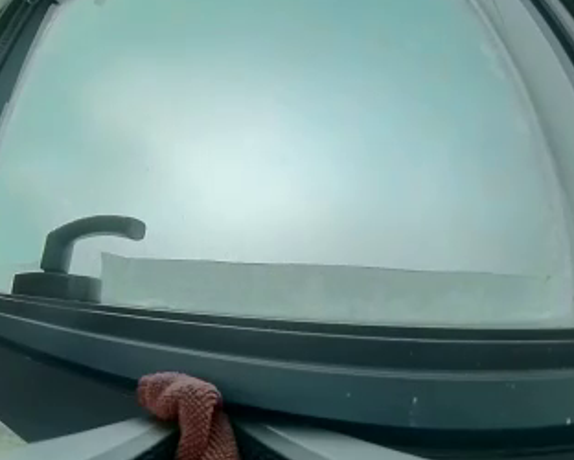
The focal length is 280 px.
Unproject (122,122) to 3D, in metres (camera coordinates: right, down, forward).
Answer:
(-0.169, -0.123, 0.263)

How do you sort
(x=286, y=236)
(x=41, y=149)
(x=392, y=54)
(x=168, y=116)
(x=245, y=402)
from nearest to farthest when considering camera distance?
(x=245, y=402), (x=286, y=236), (x=392, y=54), (x=168, y=116), (x=41, y=149)

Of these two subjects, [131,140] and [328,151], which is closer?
[328,151]

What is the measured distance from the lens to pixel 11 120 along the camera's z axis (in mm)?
377

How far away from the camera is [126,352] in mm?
95

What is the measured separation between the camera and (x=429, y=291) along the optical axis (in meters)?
0.161

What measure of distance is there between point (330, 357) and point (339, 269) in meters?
0.082

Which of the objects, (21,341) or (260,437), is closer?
(260,437)

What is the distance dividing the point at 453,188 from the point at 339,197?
0.244 ft

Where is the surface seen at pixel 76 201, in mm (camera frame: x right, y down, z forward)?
(-220, -39, 246)

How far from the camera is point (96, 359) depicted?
9.7cm

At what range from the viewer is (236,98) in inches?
9.24

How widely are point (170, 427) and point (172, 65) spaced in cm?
32.8

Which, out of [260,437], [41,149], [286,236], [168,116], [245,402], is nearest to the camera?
[260,437]

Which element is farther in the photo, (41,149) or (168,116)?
(41,149)

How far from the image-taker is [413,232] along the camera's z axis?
6.85 inches

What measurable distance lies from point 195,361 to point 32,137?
471 millimetres

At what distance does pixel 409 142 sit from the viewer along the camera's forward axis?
0.193 meters

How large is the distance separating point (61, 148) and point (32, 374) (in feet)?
0.959

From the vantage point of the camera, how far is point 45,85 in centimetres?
36.3

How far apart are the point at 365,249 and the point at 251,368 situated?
0.110m

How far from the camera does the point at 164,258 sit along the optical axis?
0.662 ft

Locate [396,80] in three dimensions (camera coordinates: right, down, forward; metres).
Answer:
(0.087, -0.115, 0.210)
